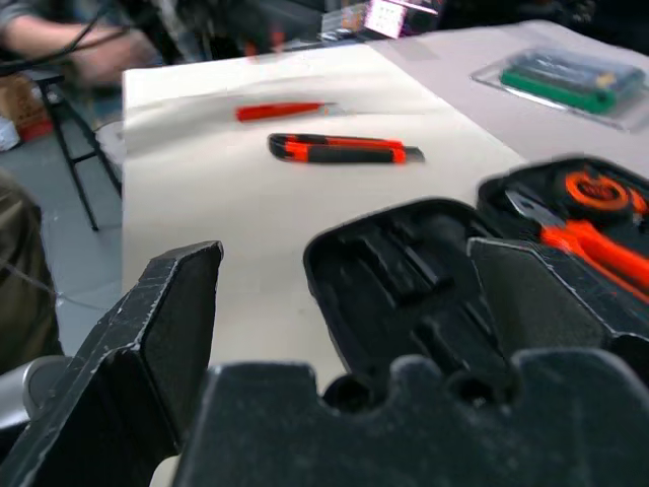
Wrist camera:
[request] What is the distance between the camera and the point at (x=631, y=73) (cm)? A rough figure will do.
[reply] The point at (x=631, y=73) has a depth from the camera of 51 centimeters.
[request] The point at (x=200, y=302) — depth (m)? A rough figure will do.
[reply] From the lens, the point at (x=200, y=302) is about 0.08 meters away.
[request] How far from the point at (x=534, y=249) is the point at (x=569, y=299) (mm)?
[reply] Going straight from the point at (x=569, y=299) to the point at (x=534, y=249) covers 15 millimeters.
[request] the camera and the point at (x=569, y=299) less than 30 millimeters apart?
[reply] No
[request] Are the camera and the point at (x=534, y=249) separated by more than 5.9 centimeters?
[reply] Yes
